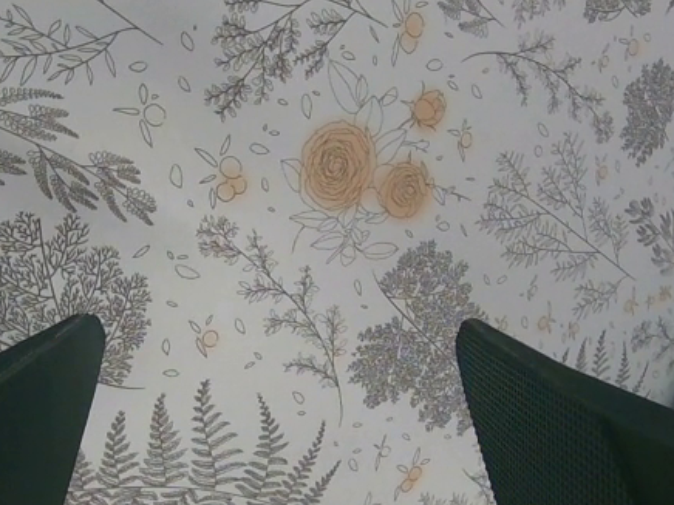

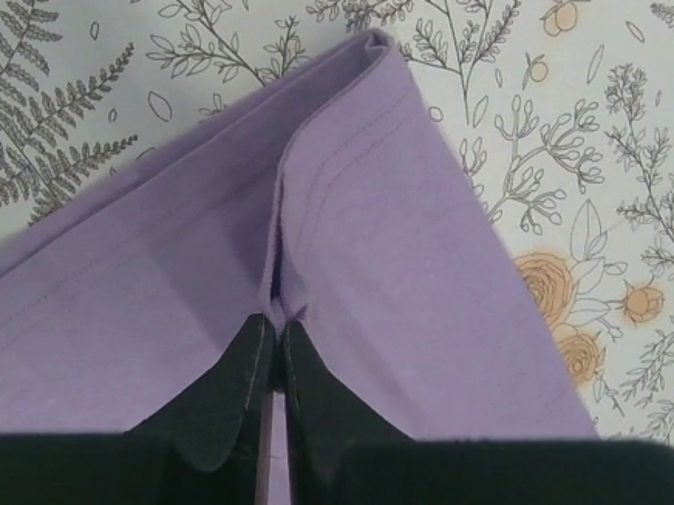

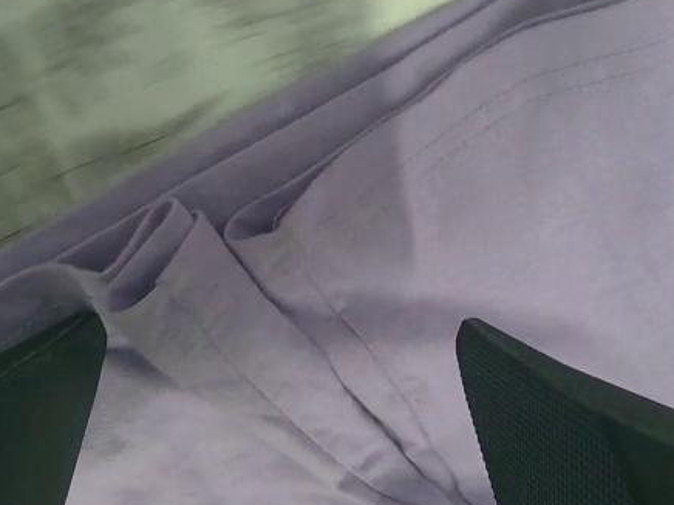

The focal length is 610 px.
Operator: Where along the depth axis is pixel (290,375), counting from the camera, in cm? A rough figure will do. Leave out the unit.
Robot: 17
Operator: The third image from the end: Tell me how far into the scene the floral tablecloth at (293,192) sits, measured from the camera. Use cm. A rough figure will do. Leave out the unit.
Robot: 26
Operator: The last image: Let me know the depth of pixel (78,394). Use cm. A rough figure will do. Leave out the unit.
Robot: 13
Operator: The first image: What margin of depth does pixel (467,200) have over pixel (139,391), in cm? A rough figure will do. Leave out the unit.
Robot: 8
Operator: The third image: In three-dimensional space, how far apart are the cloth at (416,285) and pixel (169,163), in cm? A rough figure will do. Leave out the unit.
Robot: 8
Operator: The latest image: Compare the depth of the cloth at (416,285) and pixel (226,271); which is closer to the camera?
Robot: pixel (226,271)
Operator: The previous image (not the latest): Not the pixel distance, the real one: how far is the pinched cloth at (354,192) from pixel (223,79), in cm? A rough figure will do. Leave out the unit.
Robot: 6
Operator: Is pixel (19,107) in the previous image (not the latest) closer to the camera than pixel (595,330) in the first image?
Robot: yes
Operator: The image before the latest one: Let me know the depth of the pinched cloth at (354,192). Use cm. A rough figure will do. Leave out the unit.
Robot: 22
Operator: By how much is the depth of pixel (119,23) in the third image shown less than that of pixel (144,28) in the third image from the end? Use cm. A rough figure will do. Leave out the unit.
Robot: 9
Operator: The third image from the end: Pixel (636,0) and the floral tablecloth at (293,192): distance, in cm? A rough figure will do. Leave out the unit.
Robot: 24
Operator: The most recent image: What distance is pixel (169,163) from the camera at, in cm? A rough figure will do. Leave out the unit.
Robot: 14
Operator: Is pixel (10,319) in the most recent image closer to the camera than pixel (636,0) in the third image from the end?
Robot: yes
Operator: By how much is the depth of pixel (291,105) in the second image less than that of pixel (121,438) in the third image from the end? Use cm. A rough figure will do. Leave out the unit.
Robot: 4
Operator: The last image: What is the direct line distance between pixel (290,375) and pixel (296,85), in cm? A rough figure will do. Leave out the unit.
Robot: 8
